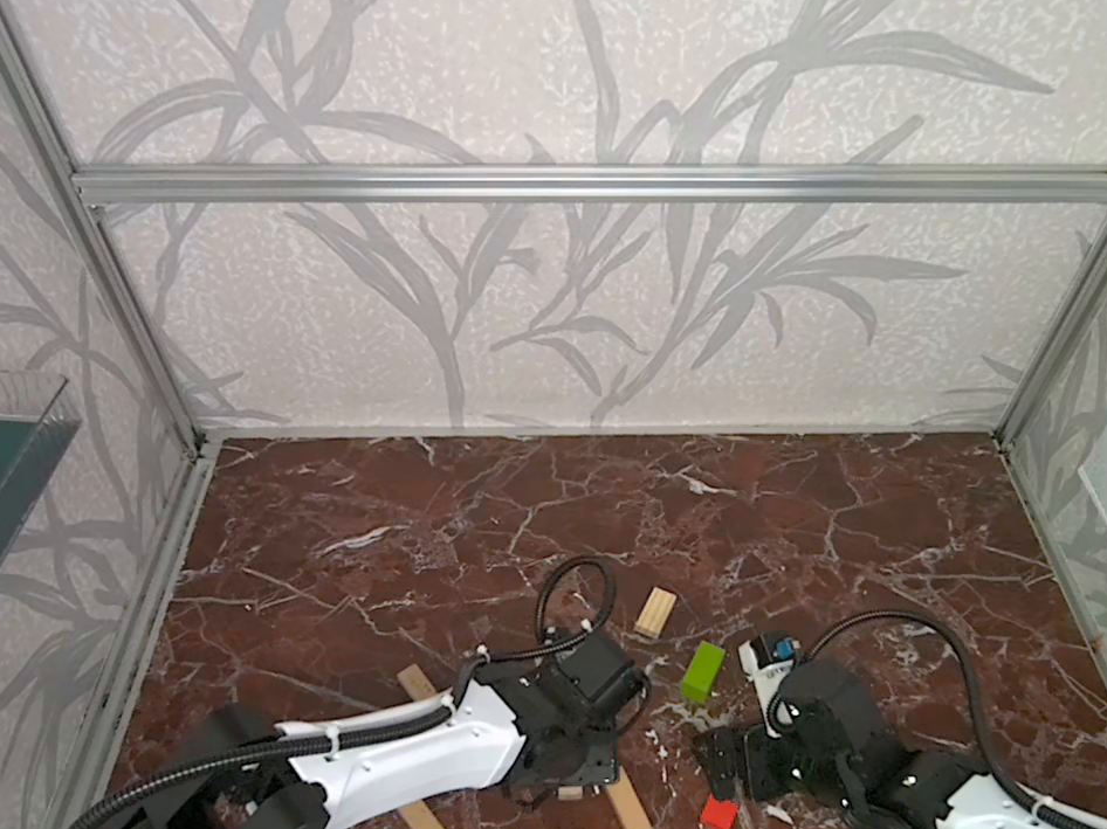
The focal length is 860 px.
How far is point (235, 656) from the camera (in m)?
1.014
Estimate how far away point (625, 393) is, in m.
1.238
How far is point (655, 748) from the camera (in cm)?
94.0
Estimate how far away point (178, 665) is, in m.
1.003
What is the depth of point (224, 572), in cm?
108.9
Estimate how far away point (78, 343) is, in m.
1.020
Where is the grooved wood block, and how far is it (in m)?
(660, 602), 1.041 m
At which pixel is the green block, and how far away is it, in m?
(702, 669), 0.979 m
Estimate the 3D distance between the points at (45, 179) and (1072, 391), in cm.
128.2
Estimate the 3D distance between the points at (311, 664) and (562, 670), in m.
0.427
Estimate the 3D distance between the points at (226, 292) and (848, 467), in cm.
86.5
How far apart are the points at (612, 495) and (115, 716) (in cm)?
66.1
